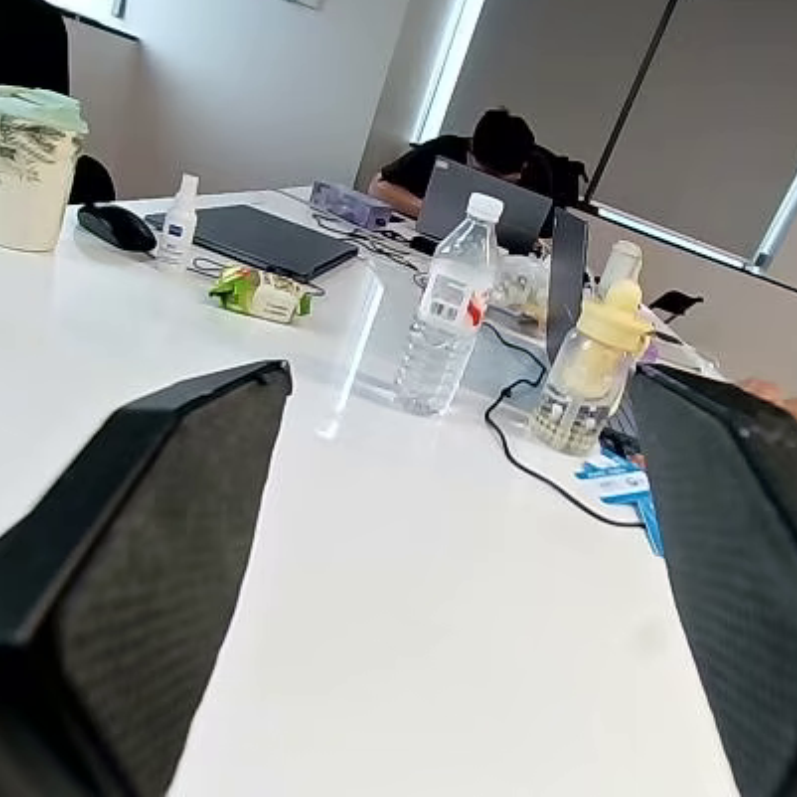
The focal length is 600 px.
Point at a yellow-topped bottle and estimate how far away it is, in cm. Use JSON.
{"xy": [595, 364], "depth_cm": 66.7}
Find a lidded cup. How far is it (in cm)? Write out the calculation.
Location: (26, 169)
Edge pixels: (20, 251), (37, 87)
Size in the image = √((37 − 20)² + (251 − 87)²) = 165 px
Actual size ≈ 17.2 cm
Distance = focal length × actual size / size in the image = 600 × 17.2 / 165 = 62.5 cm
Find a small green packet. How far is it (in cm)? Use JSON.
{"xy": [257, 295], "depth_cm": 71.4}
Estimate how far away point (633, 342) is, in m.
0.661
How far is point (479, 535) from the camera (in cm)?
47.5
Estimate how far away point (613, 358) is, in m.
0.666
